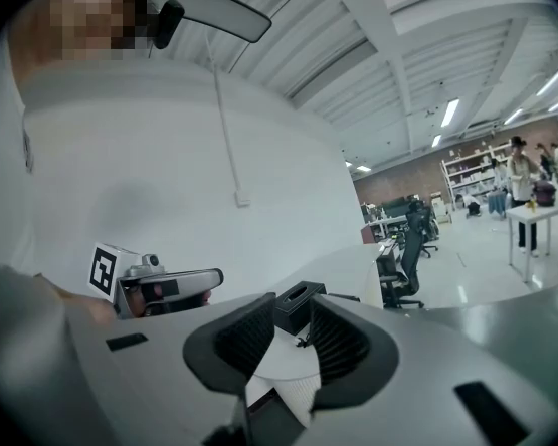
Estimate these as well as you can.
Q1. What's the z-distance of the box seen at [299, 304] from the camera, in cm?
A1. 45.8 centimeters

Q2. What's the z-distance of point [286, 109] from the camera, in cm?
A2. 145.0 centimeters

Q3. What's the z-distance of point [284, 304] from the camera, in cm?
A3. 47.9 centimeters

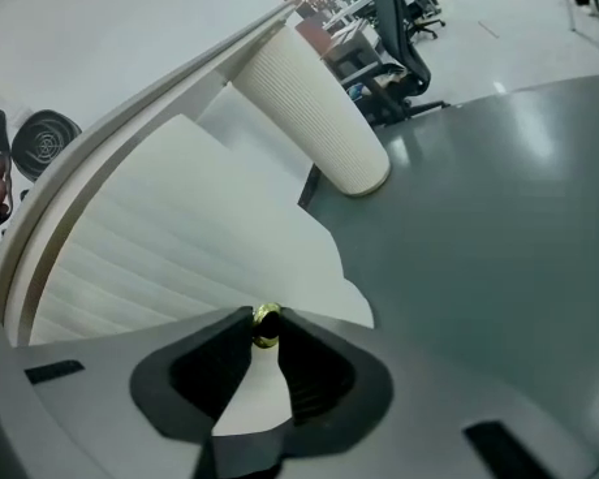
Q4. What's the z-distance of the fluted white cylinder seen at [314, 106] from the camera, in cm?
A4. 56.9 centimeters

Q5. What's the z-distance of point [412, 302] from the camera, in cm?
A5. 55.8 centimeters

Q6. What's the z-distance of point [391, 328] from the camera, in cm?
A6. 56.1 centimeters

